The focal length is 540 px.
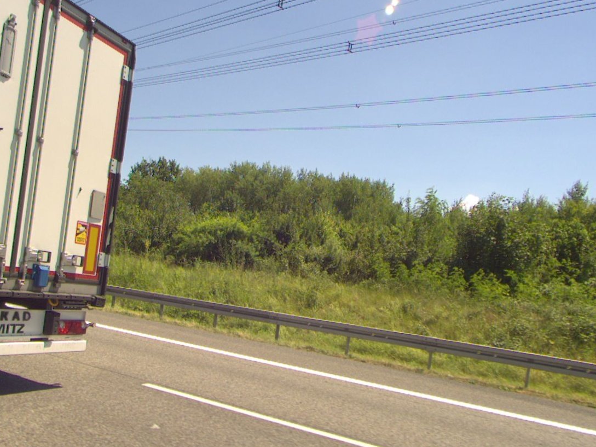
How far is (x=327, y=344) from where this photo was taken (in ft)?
50.3

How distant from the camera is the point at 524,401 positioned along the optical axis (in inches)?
393

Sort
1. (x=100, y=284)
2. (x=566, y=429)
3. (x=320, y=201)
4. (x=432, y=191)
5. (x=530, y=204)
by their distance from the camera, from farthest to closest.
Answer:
(x=320, y=201) → (x=530, y=204) → (x=432, y=191) → (x=566, y=429) → (x=100, y=284)

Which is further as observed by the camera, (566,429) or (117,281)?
(566,429)

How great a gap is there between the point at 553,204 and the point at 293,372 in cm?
4135

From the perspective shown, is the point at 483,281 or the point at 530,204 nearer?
the point at 483,281

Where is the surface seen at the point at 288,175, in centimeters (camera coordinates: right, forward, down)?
(-143, 7514, -626)

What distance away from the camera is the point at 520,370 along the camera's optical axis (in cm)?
1359

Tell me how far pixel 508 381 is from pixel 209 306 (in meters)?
7.73

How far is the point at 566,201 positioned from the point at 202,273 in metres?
34.1

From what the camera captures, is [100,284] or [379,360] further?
[379,360]

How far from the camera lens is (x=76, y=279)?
14.9 ft

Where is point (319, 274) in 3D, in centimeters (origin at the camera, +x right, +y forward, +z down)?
(84, 2283, 206)

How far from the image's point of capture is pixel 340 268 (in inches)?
923

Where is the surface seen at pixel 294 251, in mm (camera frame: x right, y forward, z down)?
(-216, 23692, 1191)

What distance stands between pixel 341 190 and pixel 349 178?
290 cm

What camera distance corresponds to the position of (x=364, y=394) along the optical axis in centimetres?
828

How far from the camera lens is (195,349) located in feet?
34.2

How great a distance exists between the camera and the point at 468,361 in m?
14.2

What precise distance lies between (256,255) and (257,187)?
51.6 m

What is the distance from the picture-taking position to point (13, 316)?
5.21m

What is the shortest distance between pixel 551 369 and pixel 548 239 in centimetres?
1662

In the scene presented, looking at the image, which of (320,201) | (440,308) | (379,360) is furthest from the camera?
(320,201)
